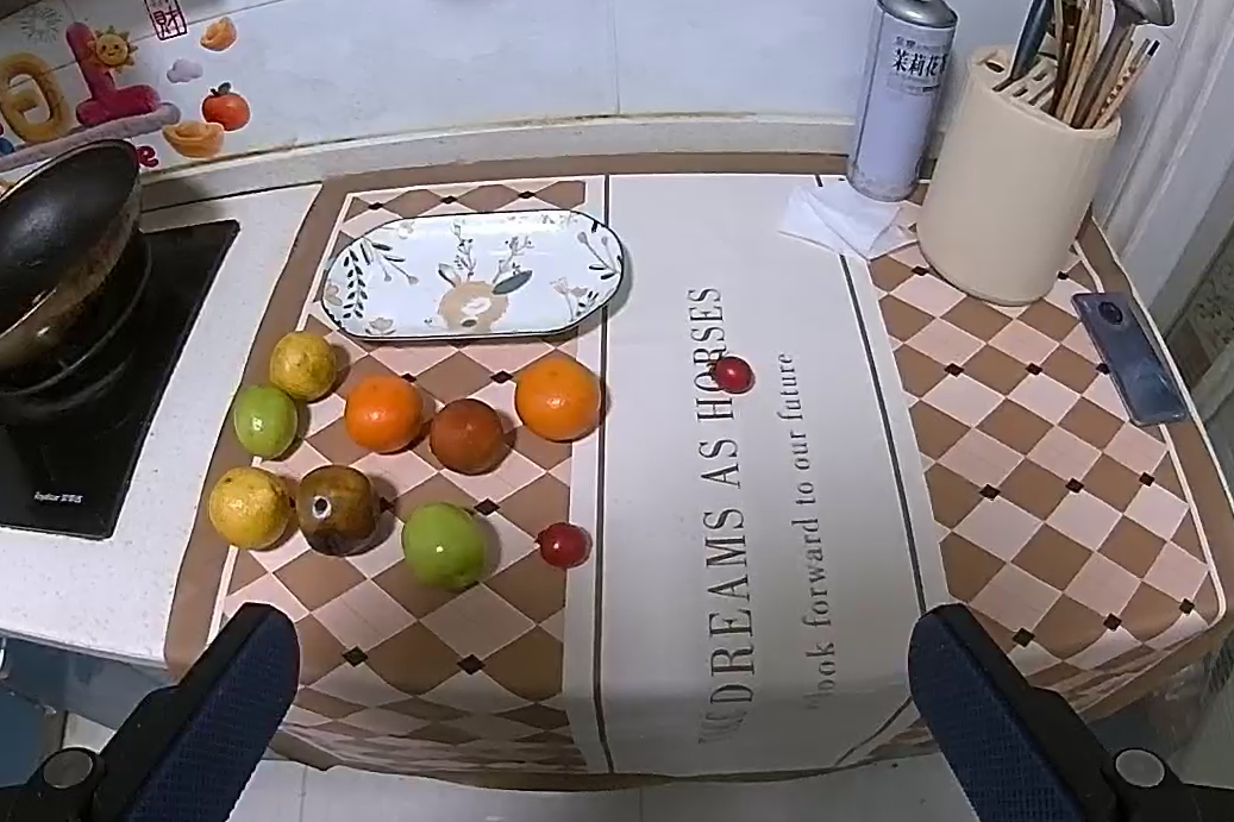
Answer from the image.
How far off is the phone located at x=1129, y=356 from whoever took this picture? About 57.7cm.
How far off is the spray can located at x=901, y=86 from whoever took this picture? About 61.5cm.
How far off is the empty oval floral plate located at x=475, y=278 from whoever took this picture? About 67.3cm.
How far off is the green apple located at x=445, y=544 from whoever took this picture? About 47.5cm.
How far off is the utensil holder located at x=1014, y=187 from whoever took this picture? About 53.5cm.
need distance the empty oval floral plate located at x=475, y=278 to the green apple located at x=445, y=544 About 28.8cm.
